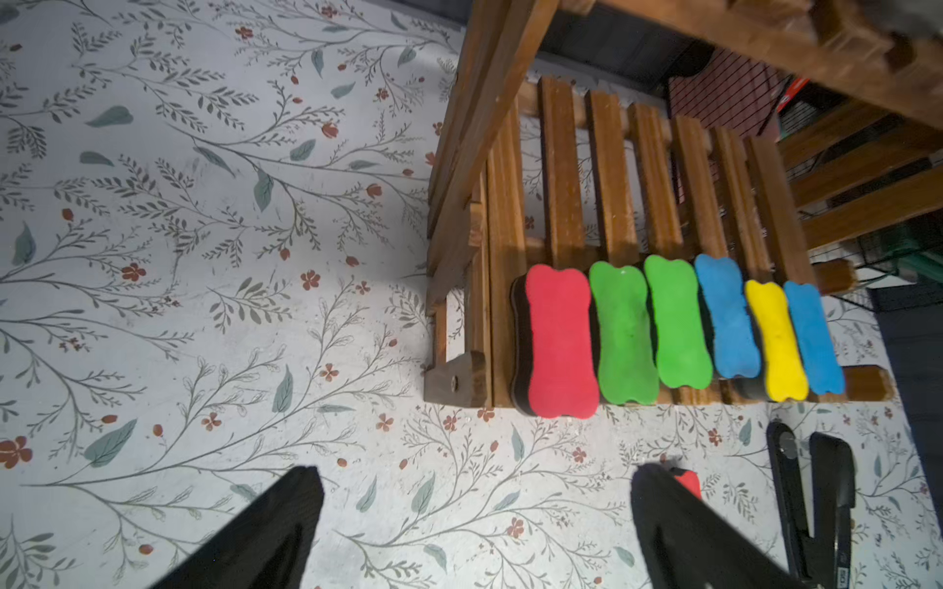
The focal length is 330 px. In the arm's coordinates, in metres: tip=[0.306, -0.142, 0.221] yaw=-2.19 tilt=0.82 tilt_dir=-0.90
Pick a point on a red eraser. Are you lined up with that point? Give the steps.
Red eraser: pixel (565, 387)
Where the gripper would land, going straight down: (404, 432)
Error right in the picture ≈ 0.057 m
Error up in the picture ≈ 0.027 m
Picture right, in the arm's axes = (cos(yaw), sin(yaw)) = (cos(-2.19), sin(-2.19)) = (-0.580, -0.814)
Picture up, in the arm's axes = (-sin(yaw), cos(yaw)) = (0.814, -0.580)
Move = error right × picture right + error up × picture up = 0.057 × (-0.580, -0.814) + 0.027 × (0.814, -0.580) = (-0.011, -0.062) m
New position = tip + move = (0.306, -0.142) + (-0.011, -0.062) = (0.295, -0.204) m
Length of the move = √((-0.011)² + (-0.062)²) = 0.063 m
Lined up (within 0.02 m)? 0.063 ≥ 0.02, so no
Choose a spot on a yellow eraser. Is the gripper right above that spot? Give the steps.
Yellow eraser: pixel (784, 375)
Where the gripper would land, going straight down: (404, 432)
Error right in the picture ≈ 0.207 m
Error up in the picture ≈ 0.036 m
Picture right, in the arm's axes = (cos(yaw), sin(yaw)) = (cos(-2.19), sin(-2.19)) = (-0.580, -0.814)
Picture up, in the arm's axes = (-sin(yaw), cos(yaw)) = (0.814, -0.580)
Move = error right × picture right + error up × picture up = 0.207 × (-0.580, -0.814) + 0.036 × (0.814, -0.580) = (-0.091, -0.189) m
New position = tip + move = (0.306, -0.142) + (-0.091, -0.189) = (0.215, -0.331) m
Length of the move = √((-0.091)² + (-0.189)²) = 0.210 m
Lined up (within 0.02 m)? 0.210 ≥ 0.02, so no
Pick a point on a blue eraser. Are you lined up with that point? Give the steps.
Blue eraser: pixel (718, 273)
Where the gripper would land, going straight down: (404, 432)
Error right in the picture ≈ 0.169 m
Error up in the picture ≈ 0.091 m
Picture right, in the arm's axes = (cos(yaw), sin(yaw)) = (cos(-2.19), sin(-2.19)) = (-0.580, -0.814)
Picture up, in the arm's axes = (-sin(yaw), cos(yaw)) = (0.814, -0.580)
Move = error right × picture right + error up × picture up = 0.169 × (-0.580, -0.814) + 0.091 × (0.814, -0.580) = (-0.024, -0.190) m
New position = tip + move = (0.306, -0.142) + (-0.024, -0.190) = (0.282, -0.332) m
Length of the move = √((-0.024)² + (-0.190)²) = 0.192 m
Lined up (within 0.02 m)? 0.192 ≥ 0.02, so no
